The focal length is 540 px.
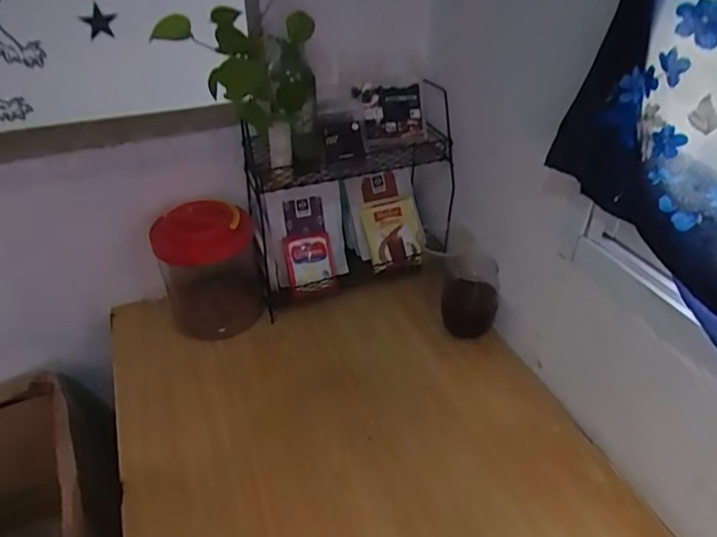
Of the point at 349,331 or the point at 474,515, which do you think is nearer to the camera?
the point at 474,515

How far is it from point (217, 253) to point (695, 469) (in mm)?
627

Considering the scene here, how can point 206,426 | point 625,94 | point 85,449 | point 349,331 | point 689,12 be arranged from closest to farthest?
point 689,12, point 625,94, point 206,426, point 349,331, point 85,449

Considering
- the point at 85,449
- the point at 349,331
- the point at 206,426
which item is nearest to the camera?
the point at 206,426

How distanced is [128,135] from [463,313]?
54.6 cm

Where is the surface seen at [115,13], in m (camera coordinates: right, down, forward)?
(-0.397, -0.415, 0.879)

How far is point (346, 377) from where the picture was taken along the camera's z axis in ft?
2.464

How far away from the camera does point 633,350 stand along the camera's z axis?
1.944 feet

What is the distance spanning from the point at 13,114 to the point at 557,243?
95.2 cm

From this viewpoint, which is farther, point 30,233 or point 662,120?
point 30,233

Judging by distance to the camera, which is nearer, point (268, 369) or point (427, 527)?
point (427, 527)

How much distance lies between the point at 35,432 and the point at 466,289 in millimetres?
714

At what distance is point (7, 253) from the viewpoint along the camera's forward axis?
0.761 m

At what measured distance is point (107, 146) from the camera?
0.739 m

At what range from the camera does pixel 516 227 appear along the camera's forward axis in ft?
2.716

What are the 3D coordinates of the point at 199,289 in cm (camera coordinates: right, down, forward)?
(-25.1, 3.3, 85.4)

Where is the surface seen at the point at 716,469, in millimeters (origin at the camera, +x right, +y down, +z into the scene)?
(348, 195, 525)

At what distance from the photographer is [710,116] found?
40.3 centimetres

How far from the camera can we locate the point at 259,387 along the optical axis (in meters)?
0.743

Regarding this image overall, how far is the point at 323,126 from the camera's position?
80.8 cm

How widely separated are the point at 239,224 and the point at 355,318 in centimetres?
22.8

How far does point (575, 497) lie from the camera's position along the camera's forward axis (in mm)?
613

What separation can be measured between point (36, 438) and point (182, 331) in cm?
29.1
